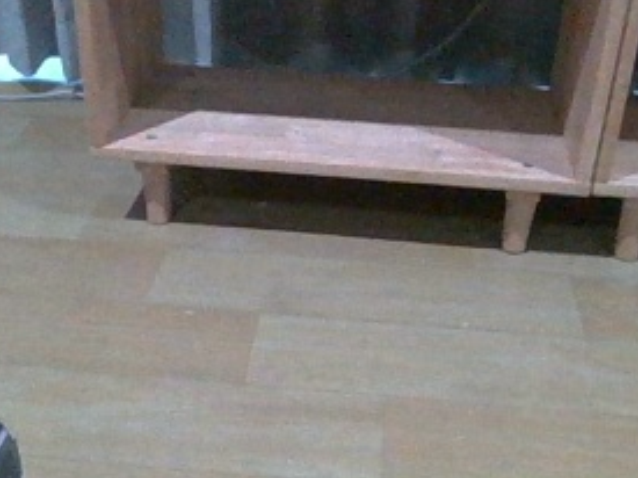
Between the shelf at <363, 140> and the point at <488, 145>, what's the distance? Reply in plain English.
My estimate is 15.9 centimeters.

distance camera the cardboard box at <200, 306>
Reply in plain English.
I don't see the cardboard box anywhere in the frame.

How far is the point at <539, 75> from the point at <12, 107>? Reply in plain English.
About 85.9 centimeters, straight-line.

